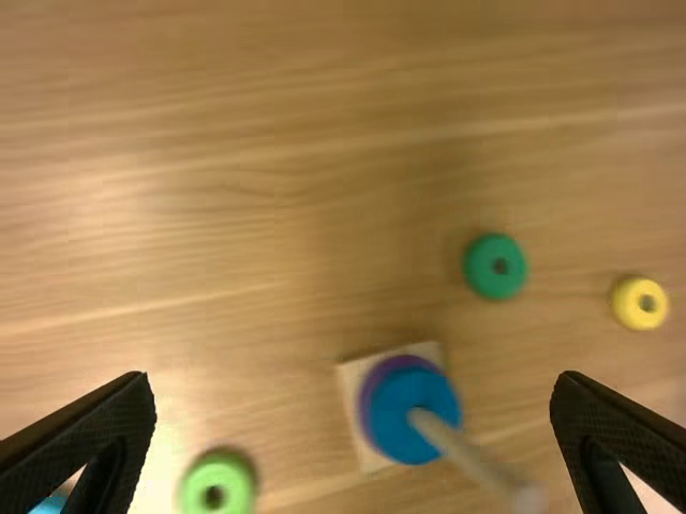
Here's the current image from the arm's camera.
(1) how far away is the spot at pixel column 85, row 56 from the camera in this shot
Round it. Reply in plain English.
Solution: The spot at pixel column 85, row 56 appears at a camera distance of 34cm.
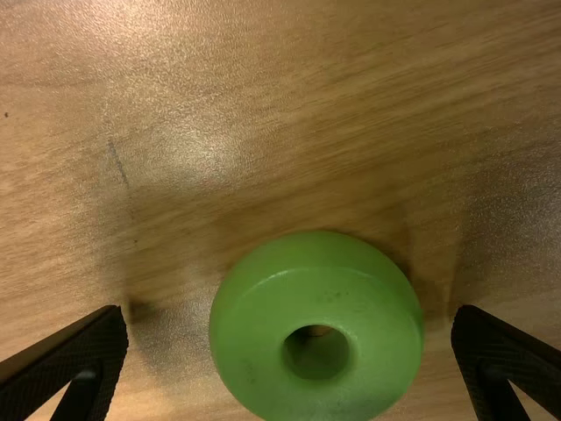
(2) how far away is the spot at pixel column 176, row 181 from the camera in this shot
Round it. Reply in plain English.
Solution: The spot at pixel column 176, row 181 appears at a camera distance of 9cm.
